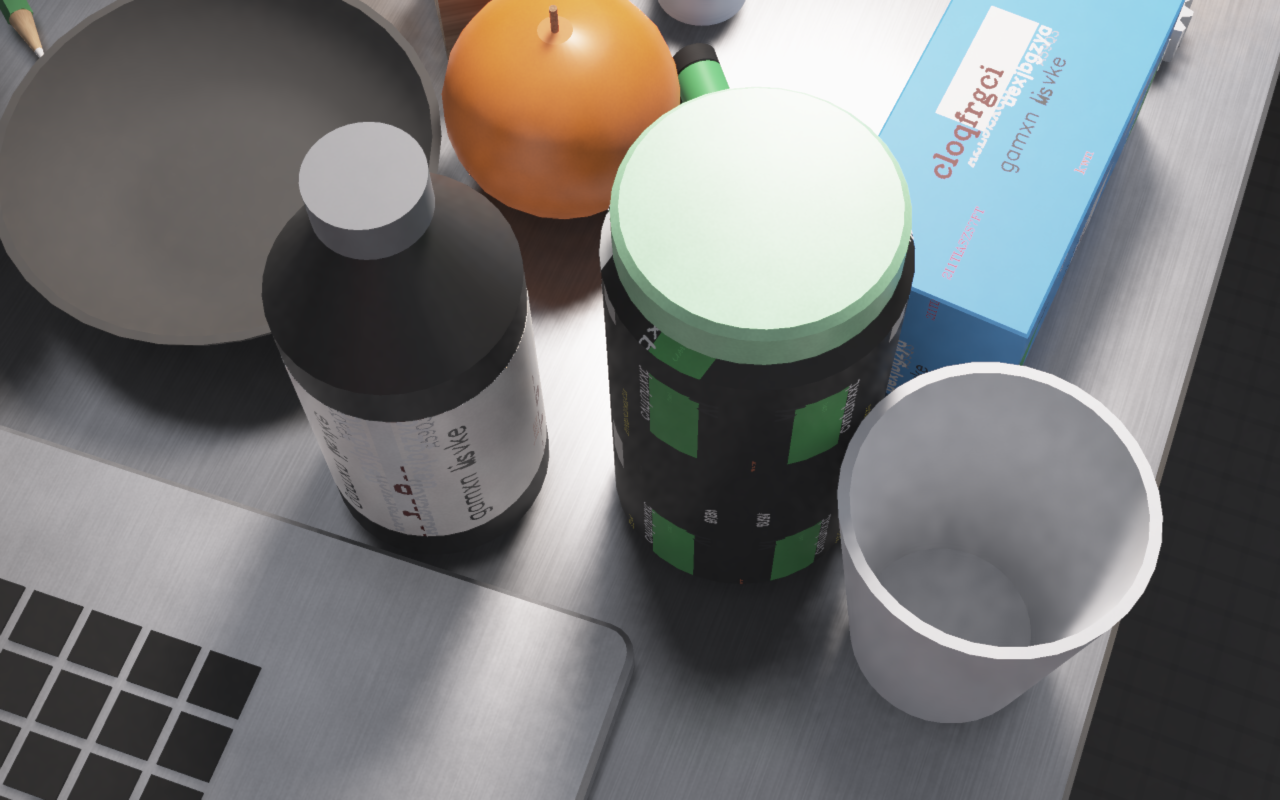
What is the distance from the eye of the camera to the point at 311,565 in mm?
506

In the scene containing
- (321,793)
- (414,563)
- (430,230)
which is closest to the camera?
(430,230)

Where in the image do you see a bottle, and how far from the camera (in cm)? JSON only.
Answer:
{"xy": [409, 343], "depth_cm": 41.8}

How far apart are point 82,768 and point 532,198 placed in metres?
0.21

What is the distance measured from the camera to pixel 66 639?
1.627 ft

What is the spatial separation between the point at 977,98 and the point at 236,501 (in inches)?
10.07

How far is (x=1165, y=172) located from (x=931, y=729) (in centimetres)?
21.2

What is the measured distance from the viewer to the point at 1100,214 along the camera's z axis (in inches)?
22.45

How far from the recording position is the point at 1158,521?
16.48 inches

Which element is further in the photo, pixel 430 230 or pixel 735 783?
pixel 735 783

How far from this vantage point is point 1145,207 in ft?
1.87

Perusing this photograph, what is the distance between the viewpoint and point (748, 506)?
0.46m

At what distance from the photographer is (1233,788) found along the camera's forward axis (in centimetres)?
130.8

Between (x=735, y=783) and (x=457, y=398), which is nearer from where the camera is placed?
(x=457, y=398)

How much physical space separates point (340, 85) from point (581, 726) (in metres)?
0.24

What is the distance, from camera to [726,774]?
0.49 m

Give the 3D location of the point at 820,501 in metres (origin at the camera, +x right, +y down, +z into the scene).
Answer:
(0.049, 0.028, 0.466)

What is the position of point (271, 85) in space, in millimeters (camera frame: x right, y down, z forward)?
(-127, -108, 591)

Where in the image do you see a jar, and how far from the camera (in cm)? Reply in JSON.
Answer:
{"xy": [749, 323], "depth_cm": 38.0}
